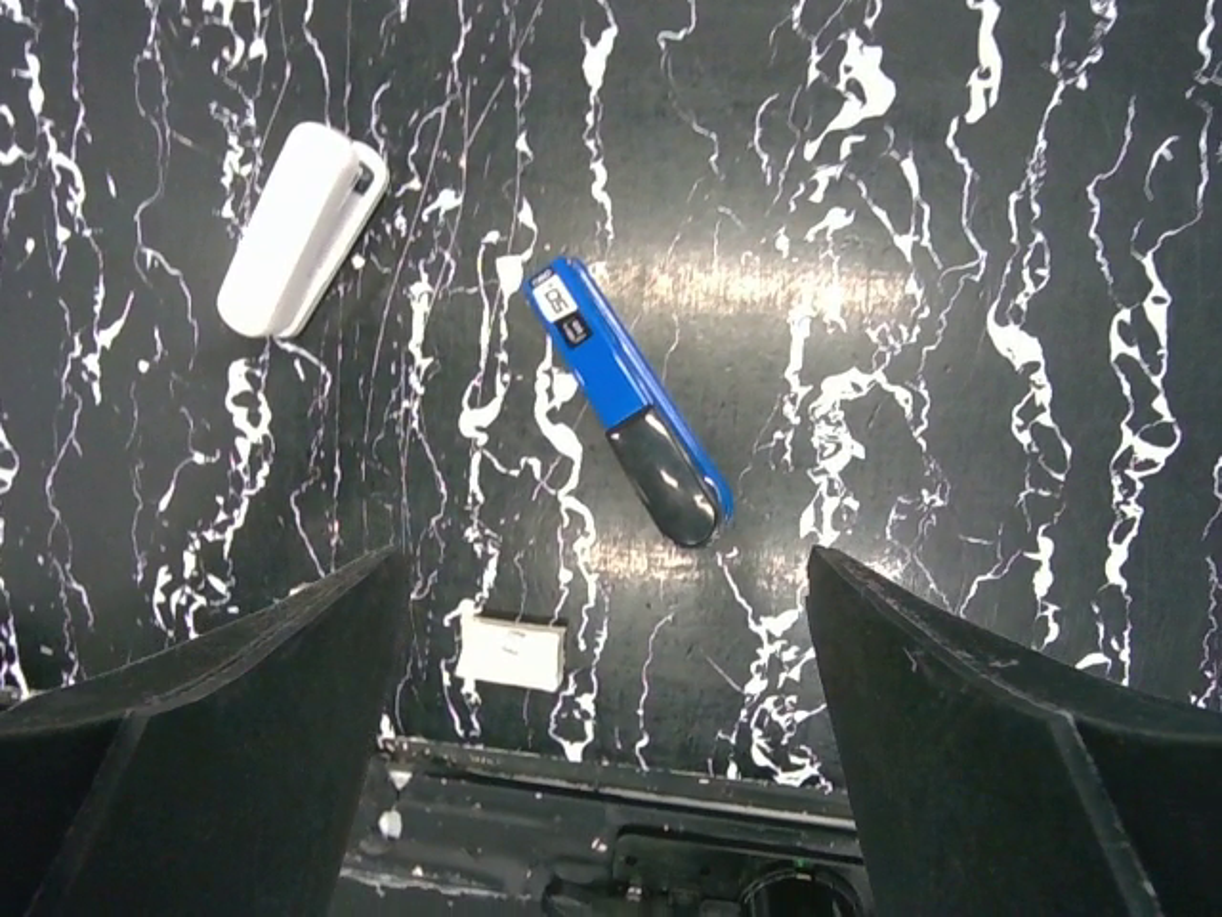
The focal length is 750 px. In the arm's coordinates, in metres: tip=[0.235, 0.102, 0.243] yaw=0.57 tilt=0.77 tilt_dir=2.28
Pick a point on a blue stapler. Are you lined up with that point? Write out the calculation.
Blue stapler: at (669, 467)
Spot straight below the gripper: (663, 472)
Error right in the image: about 0.003 m
Error up in the image: about 0.003 m
Image right, in the arm's axes = (cos(yaw), sin(yaw)) = (cos(0.57), sin(0.57)) = (0.842, 0.540)
Image up, in the arm's axes = (-sin(yaw), cos(yaw)) = (-0.540, 0.842)
Move = error right * image right + error up * image up = 0.003 * (0.842, 0.540) + 0.003 * (-0.540, 0.842) = (0.001, 0.004) m
Goal = tip + move = (0.235, 0.102) + (0.001, 0.004) = (0.236, 0.106) m
Distance to move = sqrt(0.001^2 + 0.004^2) = 0.004 m
Lined up (within 0.02 m)? 0.004 < 0.02, so yes
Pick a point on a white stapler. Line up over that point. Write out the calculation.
White stapler: at (325, 190)
Spot straight below the gripper: (663, 472)
Error right in the image: about -0.153 m
Error up in the image: about 0.123 m
Image right, in the arm's axes = (cos(yaw), sin(yaw)) = (cos(0.57), sin(0.57)) = (0.842, 0.540)
Image up, in the arm's axes = (-sin(yaw), cos(yaw)) = (-0.540, 0.842)
Move = error right * image right + error up * image up = -0.153 * (0.842, 0.540) + 0.123 * (-0.540, 0.842) = (-0.195, 0.021) m
Goal = tip + move = (0.235, 0.102) + (-0.195, 0.021) = (0.040, 0.123) m
Distance to move = sqrt((-0.195)^2 + 0.021^2) = 0.196 m
Already lined up (within 0.02 m)? 0.196 >= 0.02, so no
